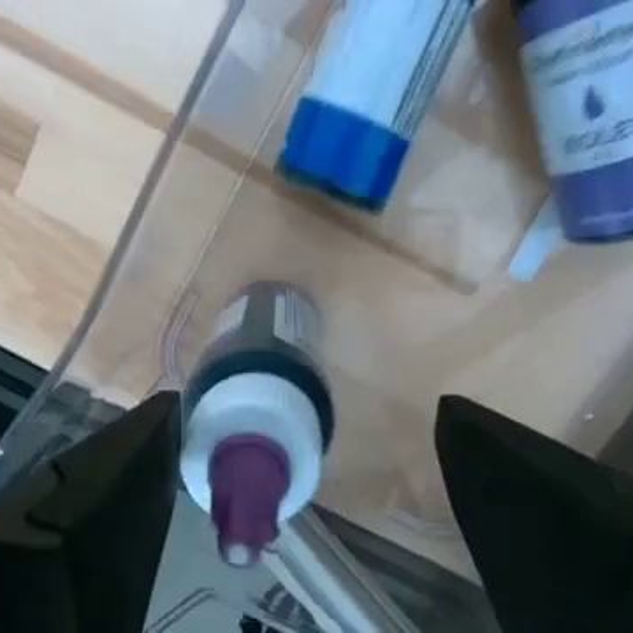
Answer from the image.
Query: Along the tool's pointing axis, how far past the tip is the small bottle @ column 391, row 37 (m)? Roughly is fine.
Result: 0.06 metres.
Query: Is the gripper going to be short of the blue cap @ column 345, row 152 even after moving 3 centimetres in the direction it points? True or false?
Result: True.
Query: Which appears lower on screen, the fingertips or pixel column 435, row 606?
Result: Pixel column 435, row 606.
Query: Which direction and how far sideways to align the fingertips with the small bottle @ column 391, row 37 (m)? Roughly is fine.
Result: Right: 0.02 metres.
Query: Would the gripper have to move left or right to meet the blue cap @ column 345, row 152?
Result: Right.
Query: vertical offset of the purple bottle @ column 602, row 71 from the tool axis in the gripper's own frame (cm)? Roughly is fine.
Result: Up: 6 centimetres.
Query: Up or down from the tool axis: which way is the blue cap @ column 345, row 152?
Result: Up.
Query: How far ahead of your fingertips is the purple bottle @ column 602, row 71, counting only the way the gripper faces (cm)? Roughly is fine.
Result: 6 centimetres.
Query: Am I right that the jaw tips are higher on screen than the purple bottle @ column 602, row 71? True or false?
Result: False.
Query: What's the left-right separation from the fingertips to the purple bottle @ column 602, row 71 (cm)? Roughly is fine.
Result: Right: 8 centimetres.
